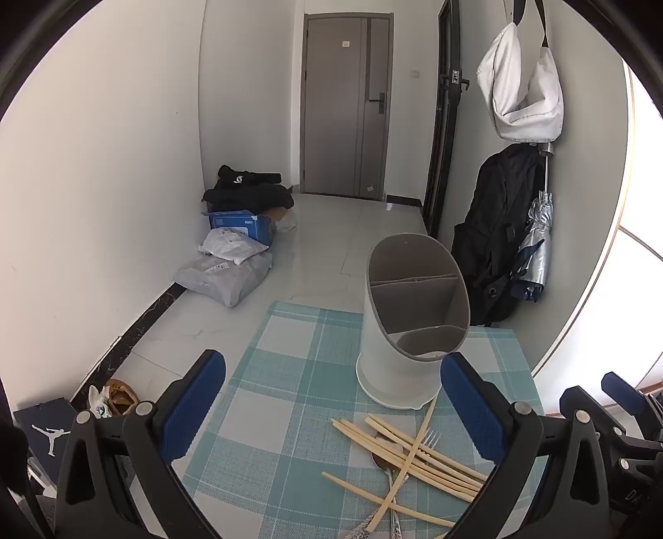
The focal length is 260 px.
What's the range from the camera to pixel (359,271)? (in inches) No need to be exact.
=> 53
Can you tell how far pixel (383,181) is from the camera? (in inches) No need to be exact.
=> 92
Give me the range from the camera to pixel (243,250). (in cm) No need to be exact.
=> 116
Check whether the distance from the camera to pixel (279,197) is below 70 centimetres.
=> no
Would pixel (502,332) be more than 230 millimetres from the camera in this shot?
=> yes
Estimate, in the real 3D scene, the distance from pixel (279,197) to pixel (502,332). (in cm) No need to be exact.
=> 132
